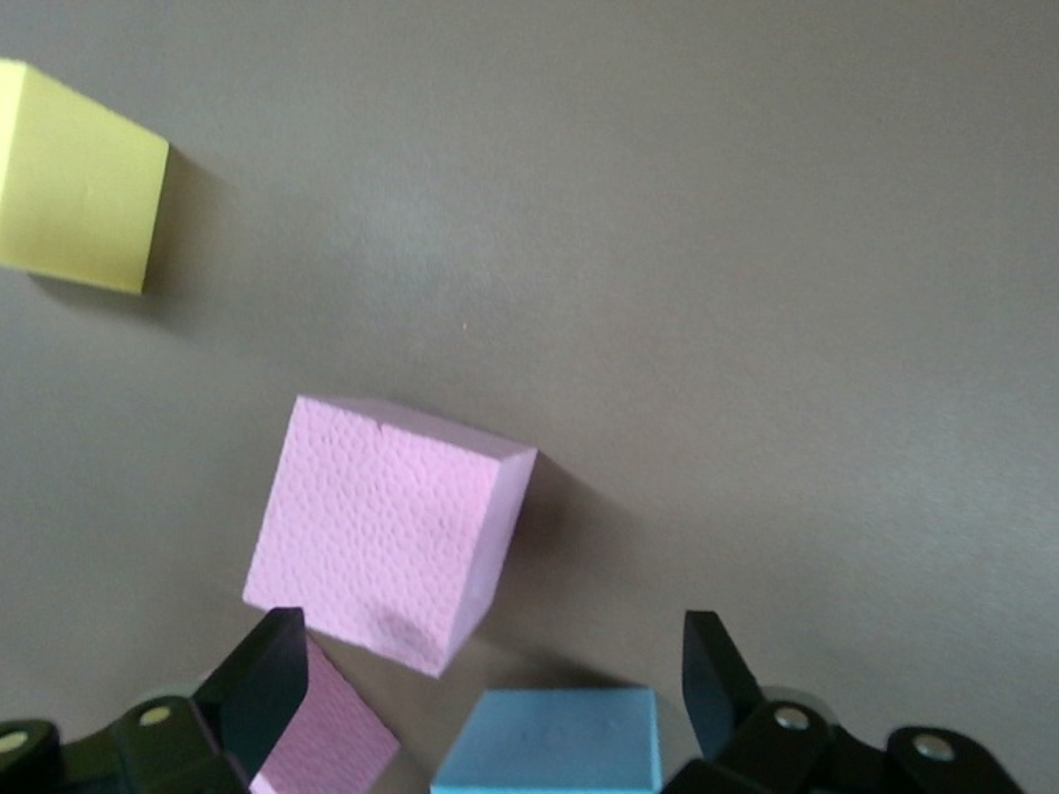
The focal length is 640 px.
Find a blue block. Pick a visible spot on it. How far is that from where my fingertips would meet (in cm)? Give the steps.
Where the fingertips would meet: pixel (494, 646), depth ≈ 16.4 cm
Blue block: pixel (553, 745), depth ≈ 18.7 cm
Forward = object depth - fingertip depth = 18.7 - 16.4 = 2.3 cm
Right of the fingertips ≈ 1.6 cm
Down from the fingertips ≈ 3.8 cm
Distance = sqrt(forward^2 + right^2 + down^2) = sqrt(2.3^2 + 1.6^2 + 3.8^2) = 4.7 cm
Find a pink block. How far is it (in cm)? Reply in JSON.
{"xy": [389, 528], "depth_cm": 17.1}
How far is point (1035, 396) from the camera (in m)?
0.20
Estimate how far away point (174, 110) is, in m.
0.26
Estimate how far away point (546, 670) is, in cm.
22.6
